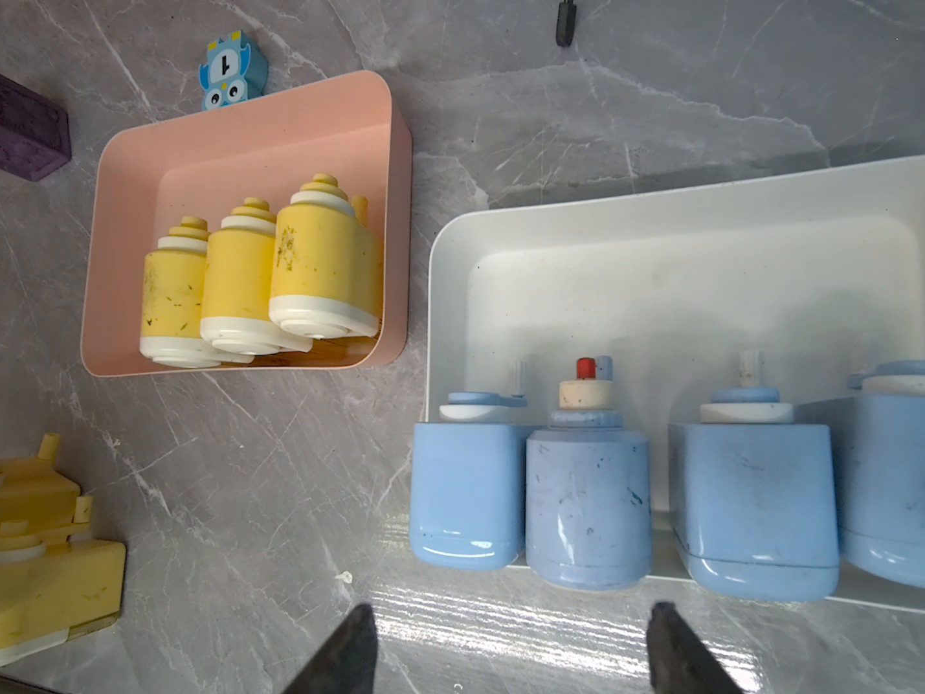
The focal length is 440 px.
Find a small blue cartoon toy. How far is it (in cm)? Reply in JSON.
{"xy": [235, 71], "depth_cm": 35.4}
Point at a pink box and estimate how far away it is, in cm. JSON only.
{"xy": [187, 166], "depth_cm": 37.9}
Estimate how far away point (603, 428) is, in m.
0.188
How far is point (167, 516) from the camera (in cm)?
35.4
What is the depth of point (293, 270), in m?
0.232
